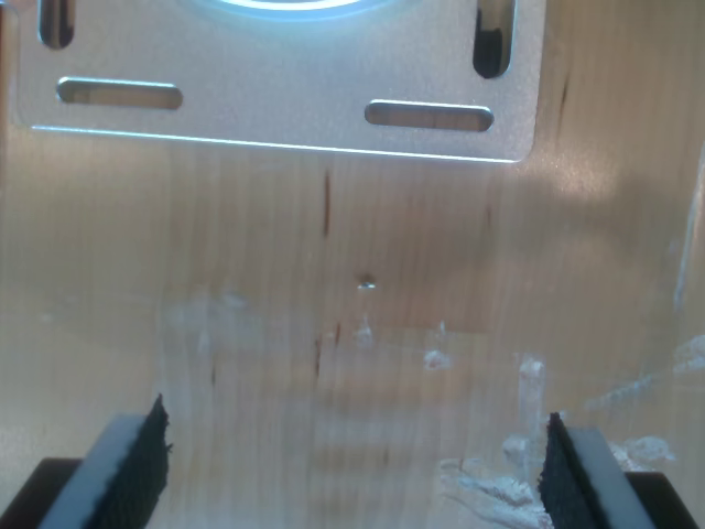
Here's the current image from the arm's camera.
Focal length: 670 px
**Length of the straight line joining the slotted silver plate near (277,89) and point (602,117), in mm?**
about 82 mm

**Looking at this photo, what's the depth of the slotted silver plate near (277,89), in mm?**
about 166 mm

**How far away from the viewer does point (468,440) sit, in mm?**
about 178 mm

**Can you tell how far point (219,467) is from the camera, in mm?**
about 182 mm

**camera to point (355,407) distance pls
(Unit: mm)**
about 179 mm

